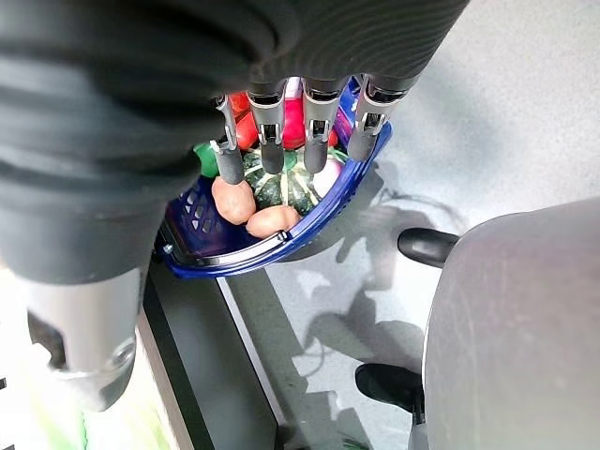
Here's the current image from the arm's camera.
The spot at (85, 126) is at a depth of 1.7 inches.
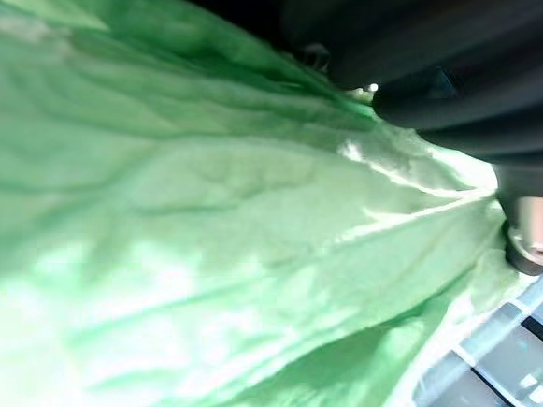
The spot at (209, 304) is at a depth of 2.9 inches.
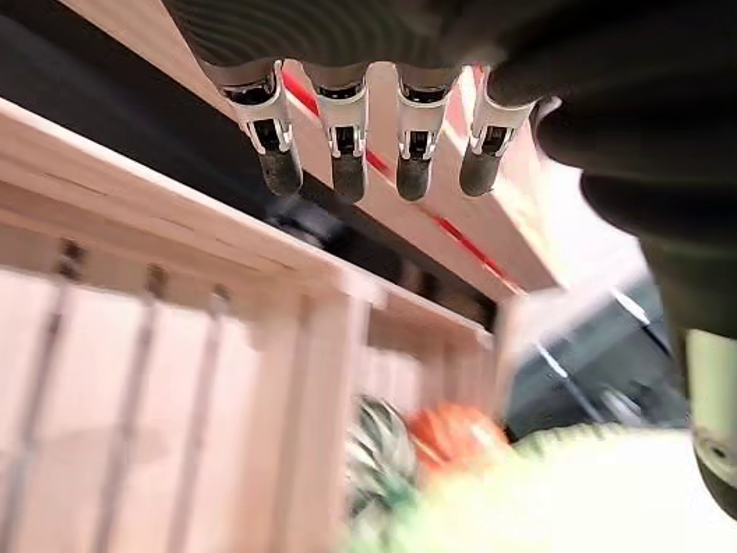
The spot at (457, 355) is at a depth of 34.2 inches.
